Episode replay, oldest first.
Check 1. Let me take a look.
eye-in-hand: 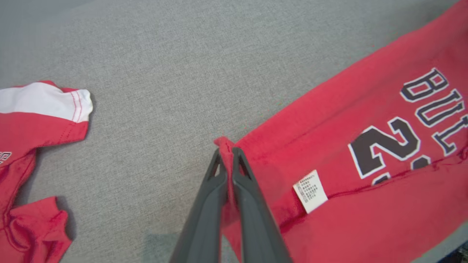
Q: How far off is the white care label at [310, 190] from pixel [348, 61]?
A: 14.9 cm
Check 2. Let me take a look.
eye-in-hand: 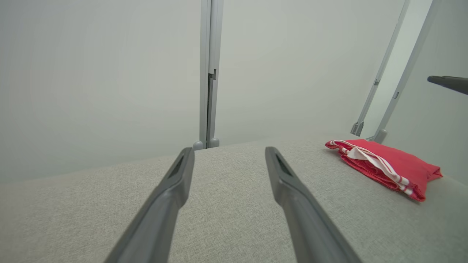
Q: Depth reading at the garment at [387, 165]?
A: 32.1 cm
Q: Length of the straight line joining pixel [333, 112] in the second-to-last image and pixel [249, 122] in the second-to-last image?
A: 8.4 cm
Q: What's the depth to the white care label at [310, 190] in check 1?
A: 16.2 cm
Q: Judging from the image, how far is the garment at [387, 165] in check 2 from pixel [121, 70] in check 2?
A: 64.5 cm
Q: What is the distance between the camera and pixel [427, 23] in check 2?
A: 77.7 cm
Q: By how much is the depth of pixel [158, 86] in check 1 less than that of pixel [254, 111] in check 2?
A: 56.4 cm
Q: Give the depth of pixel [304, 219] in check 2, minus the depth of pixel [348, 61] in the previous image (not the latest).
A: -13.3 cm
